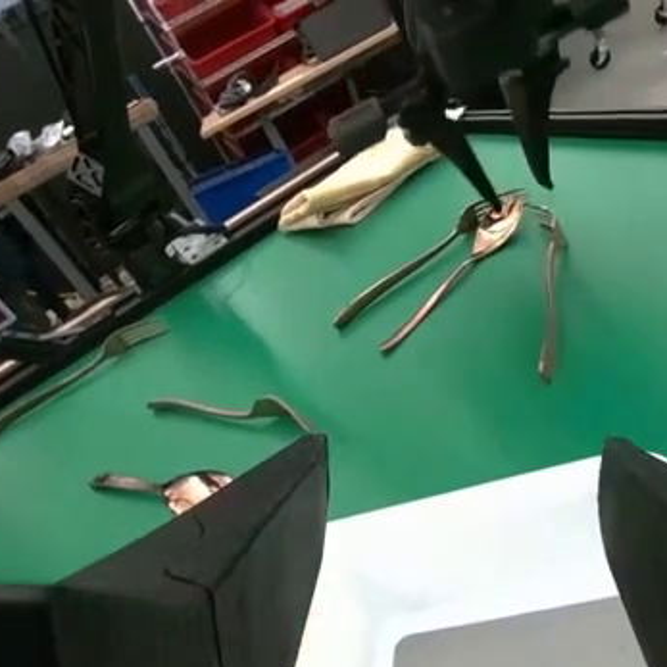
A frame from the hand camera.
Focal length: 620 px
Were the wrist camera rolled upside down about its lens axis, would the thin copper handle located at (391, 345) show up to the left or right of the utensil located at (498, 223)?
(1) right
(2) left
1
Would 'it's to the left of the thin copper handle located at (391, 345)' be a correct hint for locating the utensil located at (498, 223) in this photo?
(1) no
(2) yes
1
